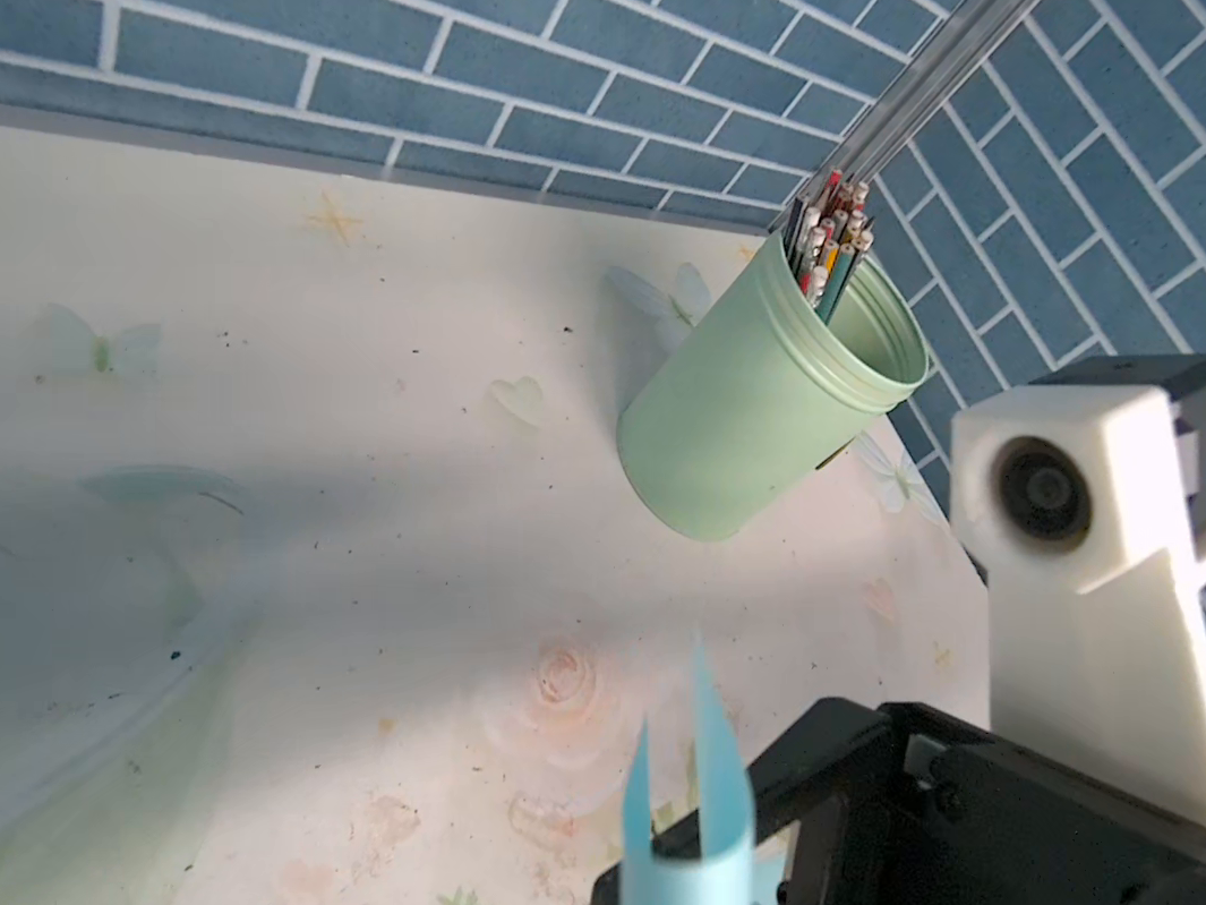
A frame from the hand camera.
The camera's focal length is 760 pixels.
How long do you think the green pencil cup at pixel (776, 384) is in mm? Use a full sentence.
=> At full length, the green pencil cup at pixel (776, 384) measures close to 182 mm.
